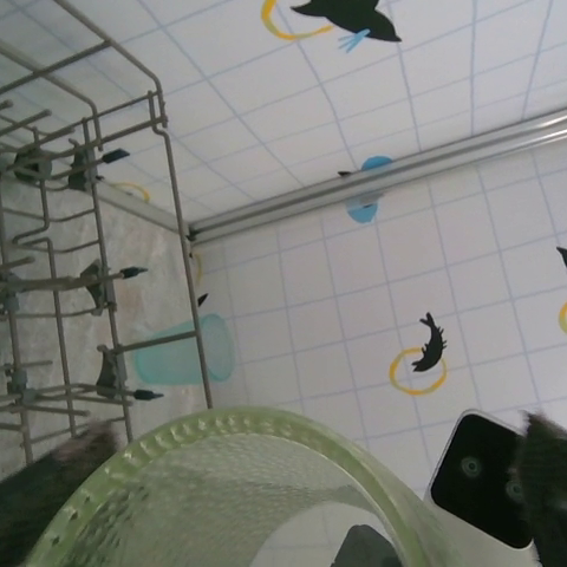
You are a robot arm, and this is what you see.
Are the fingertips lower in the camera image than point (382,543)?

no

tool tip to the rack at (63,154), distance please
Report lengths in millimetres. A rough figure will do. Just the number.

415

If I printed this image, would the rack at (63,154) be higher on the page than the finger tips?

yes

